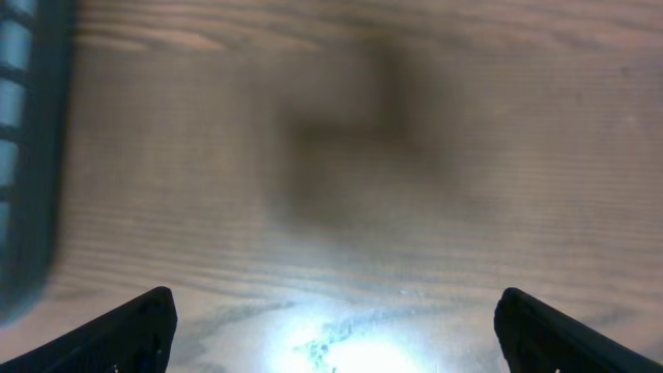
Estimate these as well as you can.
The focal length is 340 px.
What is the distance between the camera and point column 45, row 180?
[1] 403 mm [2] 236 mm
2
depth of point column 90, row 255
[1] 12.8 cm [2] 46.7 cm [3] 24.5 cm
3
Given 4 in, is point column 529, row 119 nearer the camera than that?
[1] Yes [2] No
2
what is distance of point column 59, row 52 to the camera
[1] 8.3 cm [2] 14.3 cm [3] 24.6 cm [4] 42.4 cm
3
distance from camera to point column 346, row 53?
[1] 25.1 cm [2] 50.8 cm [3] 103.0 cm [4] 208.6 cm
1
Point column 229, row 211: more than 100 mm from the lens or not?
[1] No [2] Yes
2
